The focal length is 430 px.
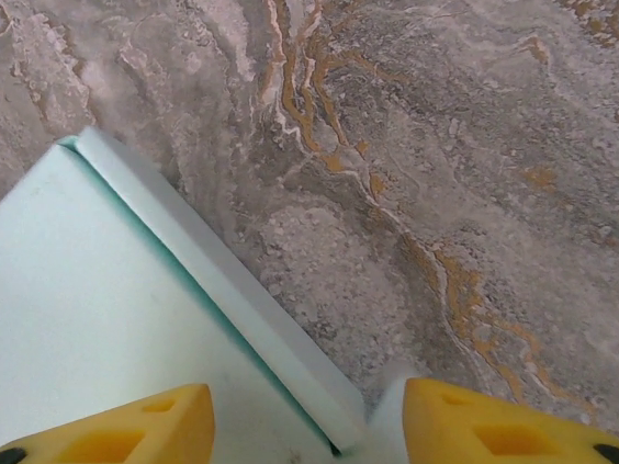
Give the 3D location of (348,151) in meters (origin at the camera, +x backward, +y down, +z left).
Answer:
(-0.138, -0.026, -0.012)

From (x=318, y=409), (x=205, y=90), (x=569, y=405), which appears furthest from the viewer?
(x=205, y=90)

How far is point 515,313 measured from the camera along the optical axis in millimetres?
128

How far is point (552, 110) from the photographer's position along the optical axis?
0.427ft

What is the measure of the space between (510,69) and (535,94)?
1.1cm

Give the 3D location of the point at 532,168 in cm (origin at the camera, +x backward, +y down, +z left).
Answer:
(-13.0, -1.9, -6.7)

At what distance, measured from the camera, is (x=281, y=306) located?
0.450ft

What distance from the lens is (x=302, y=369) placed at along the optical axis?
104 mm

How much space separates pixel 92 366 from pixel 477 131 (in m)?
0.127

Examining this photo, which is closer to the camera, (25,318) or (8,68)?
(25,318)

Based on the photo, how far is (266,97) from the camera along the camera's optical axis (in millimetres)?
142

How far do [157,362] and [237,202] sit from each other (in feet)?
0.191

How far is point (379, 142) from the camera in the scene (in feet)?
0.448

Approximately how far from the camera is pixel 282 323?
0.121m

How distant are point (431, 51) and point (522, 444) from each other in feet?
0.371

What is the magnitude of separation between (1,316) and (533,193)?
0.151m

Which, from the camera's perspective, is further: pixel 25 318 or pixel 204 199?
pixel 204 199

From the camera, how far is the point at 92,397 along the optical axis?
0.104 meters

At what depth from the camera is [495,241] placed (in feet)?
0.427

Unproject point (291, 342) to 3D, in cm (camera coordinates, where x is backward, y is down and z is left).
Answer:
(-11.0, 2.9, 0.5)

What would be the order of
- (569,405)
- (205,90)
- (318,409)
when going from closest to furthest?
(318,409) → (569,405) → (205,90)

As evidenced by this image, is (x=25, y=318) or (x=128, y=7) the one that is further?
(x=128, y=7)

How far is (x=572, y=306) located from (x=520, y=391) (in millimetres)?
29
